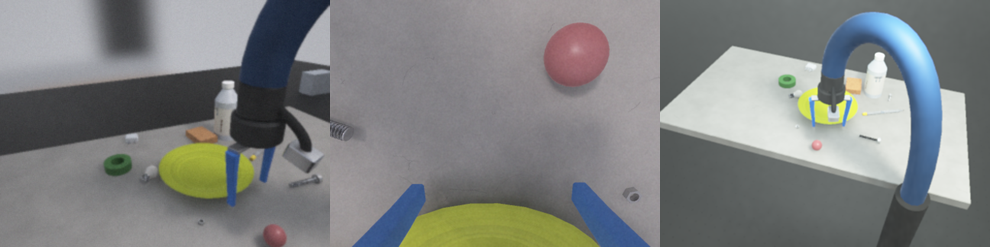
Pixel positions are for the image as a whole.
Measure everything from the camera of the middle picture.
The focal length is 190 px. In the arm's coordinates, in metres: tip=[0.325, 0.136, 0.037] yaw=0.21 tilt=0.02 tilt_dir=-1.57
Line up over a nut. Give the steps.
Nut: at (633, 197)
Spot straight below the gripper: (497, 169)
Error right in the image ≈ 0.099 m
Error up in the image ≈ -0.022 m
Image right, in the arm's axes = (cos(yaw), sin(yaw)) = (cos(0.21), sin(0.21)) = (0.978, 0.208)
Image up, in the arm's axes = (-sin(yaw), cos(yaw)) = (-0.208, 0.978)
Move = error right × image right + error up × image up = 0.099 × (0.978, 0.208) + (-0.022) × (-0.208, 0.978) = (0.101, -0.001) m
New position = tip + move = (0.325, 0.136) + (0.101, -0.001) = (0.426, 0.135) m
Length of the move = √(0.101² + (-0.001)²) = 0.101 m
Lined up to begin with (within 0.02 m)? 0.101 ≥ 0.02, so no
